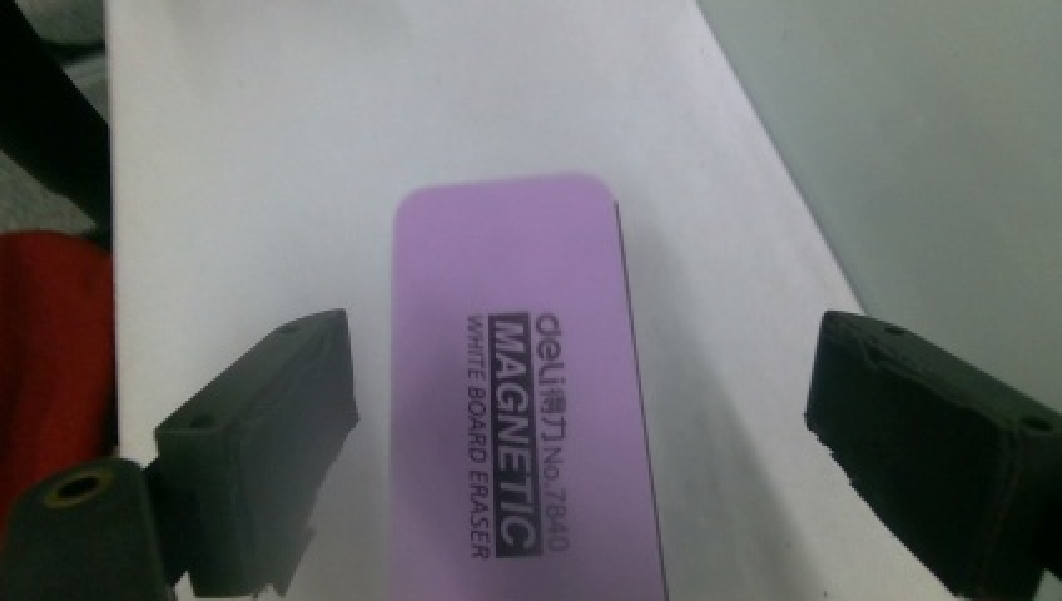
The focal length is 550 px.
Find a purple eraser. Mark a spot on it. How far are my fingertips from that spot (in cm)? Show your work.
Where the fingertips would meet: pixel (573, 331), depth: about 11.2 cm
Purple eraser: pixel (524, 512), depth: about 9.9 cm
Ahead = object depth - fingertip depth = 9.9 - 11.2 = -1.3 cm
Right of the fingertips: about -1.0 cm
Down from the fingertips: about 3.2 cm
Straight-line distance = sqrt(ahead^2 + right^2 + down^2) = sqrt((-1.3)^2 + (-1.0)^2 + 3.2^2) = 3.6 cm
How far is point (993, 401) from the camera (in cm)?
6.3
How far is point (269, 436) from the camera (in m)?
0.07
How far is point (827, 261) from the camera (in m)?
0.14
